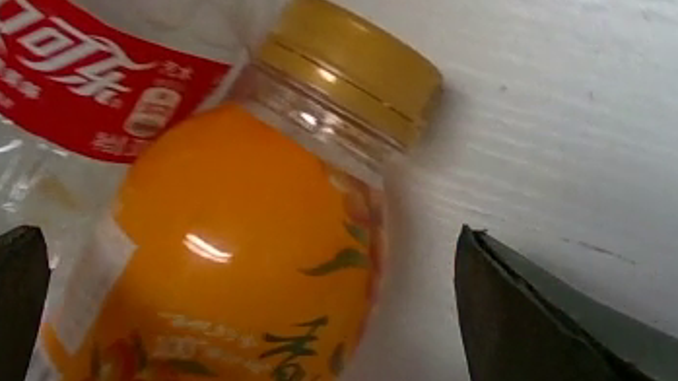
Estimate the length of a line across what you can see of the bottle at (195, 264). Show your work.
True size ~ 5.8 cm
Opposite edges: (107, 210), (349, 359)
Apparent size = sqrt((349 - 107)**2 + (359 - 210)**2) = 284 px
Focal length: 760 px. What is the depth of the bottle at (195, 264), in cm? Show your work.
Depth = focal length * true size / apparent size = 760 * 5.8 / 284 = 15.5 cm
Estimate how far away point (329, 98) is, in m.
0.151
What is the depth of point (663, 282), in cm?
16.2
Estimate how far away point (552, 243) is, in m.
0.171
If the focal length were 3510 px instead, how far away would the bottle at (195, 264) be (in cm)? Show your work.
Depth = focal length * true size / apparent size = 3510 * 5.8 / 284 = 71.7 cm
